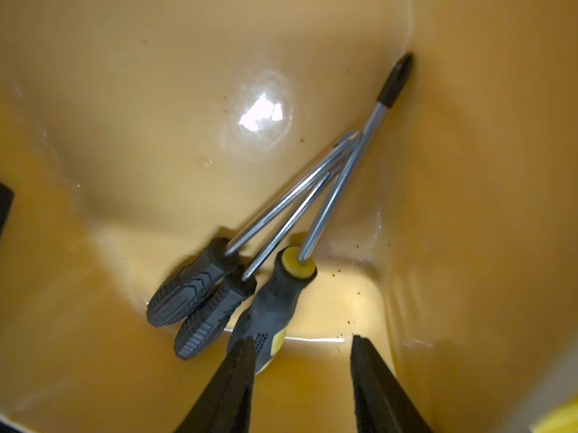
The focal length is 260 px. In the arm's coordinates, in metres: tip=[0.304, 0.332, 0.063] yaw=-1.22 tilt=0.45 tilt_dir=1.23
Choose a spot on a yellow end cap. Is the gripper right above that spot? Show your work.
Yellow end cap: at (300, 271)
Spot straight below the gripper: (334, 294)
Error right in the image ≈ -0.012 m
Error up in the image ≈ 0.017 m
Image right, in the arm's axes = (cos(yaw), sin(yaw)) = (cos(-1.22), sin(-1.22)) = (0.344, -0.939)
Image up, in the arm's axes = (-sin(yaw), cos(yaw)) = (0.939, 0.344)
Move = error right * image right + error up * image up = -0.012 * (0.344, -0.939) + 0.017 * (0.939, 0.344) = (0.012, 0.017) m
Target = tip + move = (0.304, 0.332) + (0.012, 0.017) = (0.316, 0.349) m
Length of the move = sqrt(0.012^2 + 0.017^2) = 0.021 m
Lined up (within 0.02 m)? 0.021 >= 0.02, so no
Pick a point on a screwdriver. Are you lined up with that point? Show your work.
Screwdriver: at (186, 287)
Spot straight below the gripper: (334, 294)
Error right in the image ≈ -0.067 m
Error up in the image ≈ 0.005 m
Image right, in the arm's axes = (cos(yaw), sin(yaw)) = (cos(-1.22), sin(-1.22)) = (0.344, -0.939)
Image up, in the arm's axes = (-sin(yaw), cos(yaw)) = (0.939, 0.344)
Move = error right * image right + error up * image up = -0.067 * (0.344, -0.939) + 0.005 * (0.939, 0.344) = (-0.018, 0.065) m
Target = tip + move = (0.304, 0.332) + (-0.018, 0.065) = (0.286, 0.397) m
Length of the move = sqrt((-0.018)^2 + 0.065^2) = 0.067 m
Lined up (within 0.02 m)? 0.067 >= 0.02, so no
